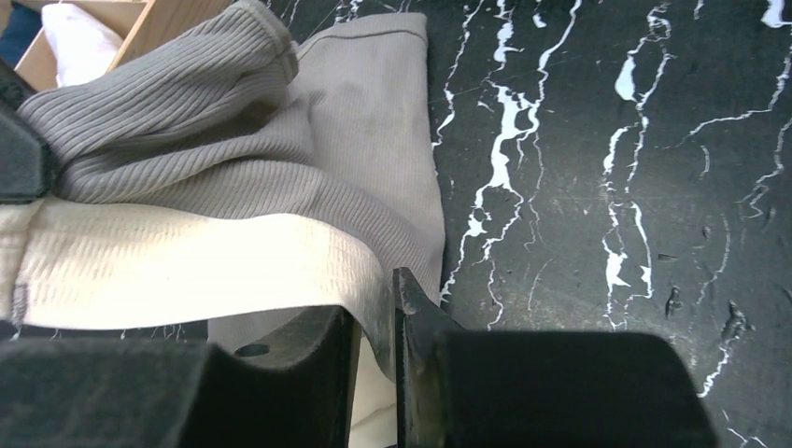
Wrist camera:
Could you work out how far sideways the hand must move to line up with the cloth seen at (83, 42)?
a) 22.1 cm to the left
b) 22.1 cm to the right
a
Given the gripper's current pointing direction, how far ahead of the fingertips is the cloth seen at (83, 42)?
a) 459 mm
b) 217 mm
b
